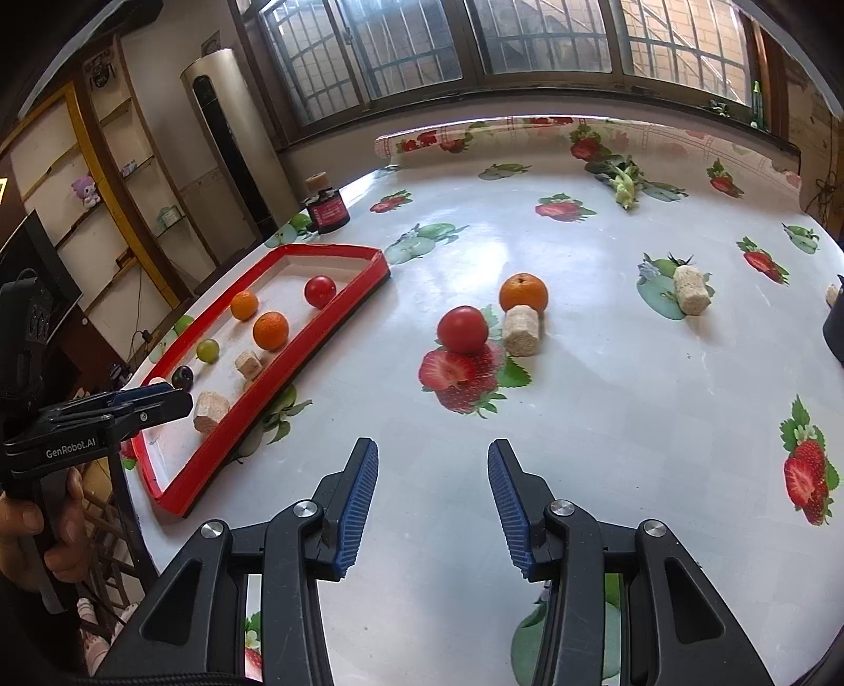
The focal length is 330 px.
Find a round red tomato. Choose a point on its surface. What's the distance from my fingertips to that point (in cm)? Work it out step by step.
Where the fingertips would meet: at (433, 453), depth ≈ 12.9 cm
Round red tomato: at (463, 329), depth ≈ 20.8 cm
Forward = object depth - fingertip depth = 20.8 - 12.9 = 7.9 cm
Right of the fingertips ≈ 2.0 cm
Down from the fingertips ≈ -5.8 cm
Distance = sqrt(forward^2 + right^2 + down^2) = sqrt(7.9^2 + 2.0^2 + (-5.8)^2) = 10.0 cm
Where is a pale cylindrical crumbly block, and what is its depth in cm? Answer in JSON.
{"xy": [521, 332], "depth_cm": 19.6}
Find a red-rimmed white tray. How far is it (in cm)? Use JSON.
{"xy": [232, 422], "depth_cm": 20.4}
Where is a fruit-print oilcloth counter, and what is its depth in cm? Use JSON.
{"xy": [607, 422], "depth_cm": 16.4}
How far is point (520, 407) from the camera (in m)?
0.187
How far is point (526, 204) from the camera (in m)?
0.363
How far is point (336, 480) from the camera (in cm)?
9.1
